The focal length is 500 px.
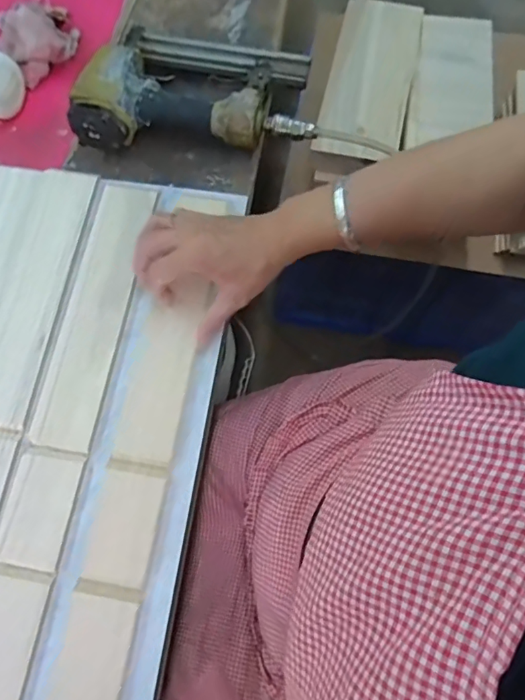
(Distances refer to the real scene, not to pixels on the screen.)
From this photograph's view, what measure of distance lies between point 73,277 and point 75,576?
27.3cm

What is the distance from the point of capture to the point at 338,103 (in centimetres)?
66.7

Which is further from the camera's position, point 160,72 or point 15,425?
point 160,72

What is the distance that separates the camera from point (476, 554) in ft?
0.551

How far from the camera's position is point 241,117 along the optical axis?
19.74 inches

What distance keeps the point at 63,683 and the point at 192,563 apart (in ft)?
0.617

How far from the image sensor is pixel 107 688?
392mm

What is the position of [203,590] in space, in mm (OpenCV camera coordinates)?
(-65, 263, 542)

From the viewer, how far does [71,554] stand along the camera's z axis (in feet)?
1.378

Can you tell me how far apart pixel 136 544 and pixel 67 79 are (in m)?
0.539

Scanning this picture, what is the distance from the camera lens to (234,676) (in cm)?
47.3

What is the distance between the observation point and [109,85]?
1.666 ft

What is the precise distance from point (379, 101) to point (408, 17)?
17.5 centimetres

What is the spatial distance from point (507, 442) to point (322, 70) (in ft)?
3.303

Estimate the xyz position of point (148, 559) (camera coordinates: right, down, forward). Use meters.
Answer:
(-0.096, 0.176, 0.418)

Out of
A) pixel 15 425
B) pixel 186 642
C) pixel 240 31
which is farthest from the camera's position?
pixel 240 31

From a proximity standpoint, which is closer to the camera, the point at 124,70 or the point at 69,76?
the point at 124,70

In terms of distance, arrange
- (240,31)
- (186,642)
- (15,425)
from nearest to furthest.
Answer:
(15,425), (186,642), (240,31)

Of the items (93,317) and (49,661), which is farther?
(93,317)

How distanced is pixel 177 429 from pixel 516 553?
1.098ft

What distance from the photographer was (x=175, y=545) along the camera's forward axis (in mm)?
427

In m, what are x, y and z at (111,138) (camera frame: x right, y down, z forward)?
(-0.159, -0.222, 0.523)

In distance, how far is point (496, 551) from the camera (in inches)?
6.46
